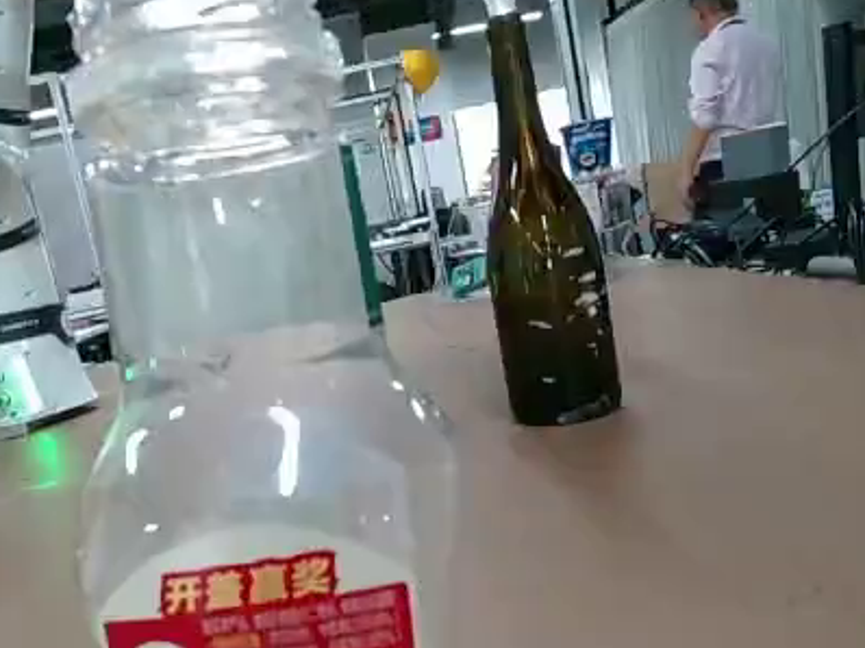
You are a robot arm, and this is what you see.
(1) If the arm drove the camera straight at either of the drink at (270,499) or the dark bottle at (546,253) at the same speed, which would leave more time to stop before impact?
Solution: the dark bottle
(2) Should a rope on the drink be pulled leftwards to centre it in the frame?
Solution: no
(3) Which direction, left or right, must x grow across the image so that the dark bottle at (546,253) gets a larger x than the drink?
Solution: right
(4) If y grows downward from the top of the photo, does the drink have a smaller y than the dark bottle at (546,253)?
Solution: no
